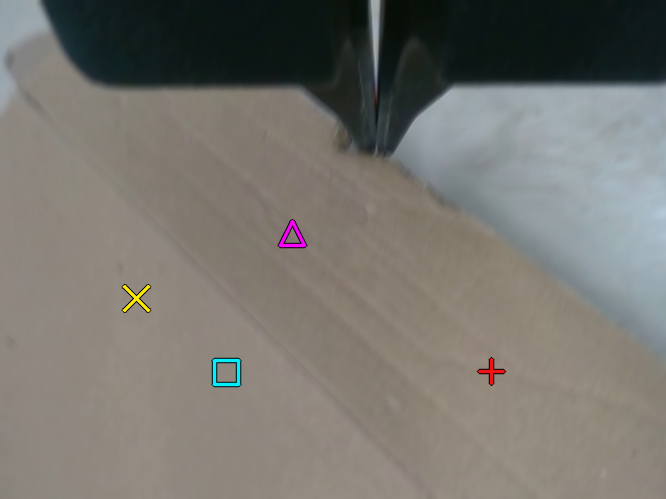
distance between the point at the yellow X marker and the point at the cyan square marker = 5.3 cm.
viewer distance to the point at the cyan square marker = 19.4 cm.
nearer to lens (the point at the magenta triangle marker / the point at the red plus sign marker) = The point at the red plus sign marker.
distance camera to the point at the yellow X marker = 21.2 cm.
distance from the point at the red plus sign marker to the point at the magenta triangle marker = 8.6 cm.
